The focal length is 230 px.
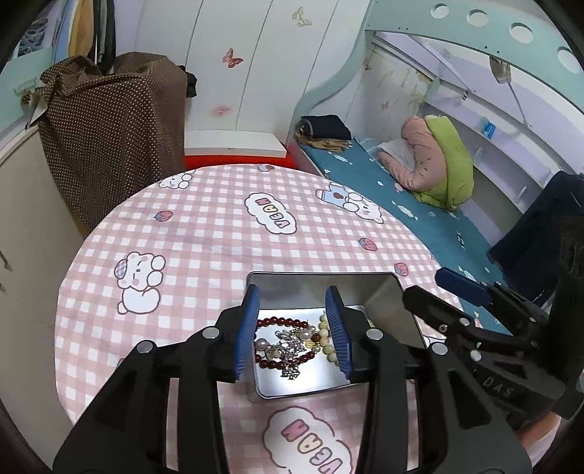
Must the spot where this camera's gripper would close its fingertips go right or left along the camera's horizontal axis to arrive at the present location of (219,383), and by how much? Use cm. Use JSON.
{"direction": "left", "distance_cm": 6.2}

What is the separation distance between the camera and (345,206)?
0.40 metres

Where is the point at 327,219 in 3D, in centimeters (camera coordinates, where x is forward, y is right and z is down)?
(35.4, 5.5, -2.4)

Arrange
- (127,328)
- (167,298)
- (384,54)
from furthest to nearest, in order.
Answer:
(384,54)
(167,298)
(127,328)

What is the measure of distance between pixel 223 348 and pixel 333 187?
1.314 ft

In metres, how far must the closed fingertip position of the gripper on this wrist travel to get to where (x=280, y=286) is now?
0.06

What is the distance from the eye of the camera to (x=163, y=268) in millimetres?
216

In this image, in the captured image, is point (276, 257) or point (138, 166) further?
point (138, 166)

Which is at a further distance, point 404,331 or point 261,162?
point 261,162

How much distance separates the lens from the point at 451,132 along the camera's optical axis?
1.11 metres

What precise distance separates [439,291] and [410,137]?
136.4cm

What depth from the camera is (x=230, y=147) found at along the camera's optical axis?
116.1cm

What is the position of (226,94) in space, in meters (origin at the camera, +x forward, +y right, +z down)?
(1.154, -0.407, -0.871)

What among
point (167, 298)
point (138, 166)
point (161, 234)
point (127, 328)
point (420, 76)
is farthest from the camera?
point (420, 76)

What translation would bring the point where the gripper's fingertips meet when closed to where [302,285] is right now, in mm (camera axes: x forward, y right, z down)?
(60, 9, 9)

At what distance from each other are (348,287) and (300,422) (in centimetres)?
13.7

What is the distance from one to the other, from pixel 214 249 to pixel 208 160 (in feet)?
3.39

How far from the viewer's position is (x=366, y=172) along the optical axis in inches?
50.51

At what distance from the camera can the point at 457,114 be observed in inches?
49.39

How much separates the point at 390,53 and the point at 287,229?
1764 mm

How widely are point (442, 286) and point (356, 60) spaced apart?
1627 millimetres

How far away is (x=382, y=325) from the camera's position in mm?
212

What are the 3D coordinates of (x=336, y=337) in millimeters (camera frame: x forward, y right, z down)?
(90, 20, 45)

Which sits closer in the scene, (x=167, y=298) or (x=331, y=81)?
(x=167, y=298)

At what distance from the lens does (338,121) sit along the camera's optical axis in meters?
1.34

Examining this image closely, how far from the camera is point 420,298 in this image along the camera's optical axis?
12.5 cm

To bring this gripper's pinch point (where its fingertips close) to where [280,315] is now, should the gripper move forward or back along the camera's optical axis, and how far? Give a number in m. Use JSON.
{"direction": "forward", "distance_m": 0.084}
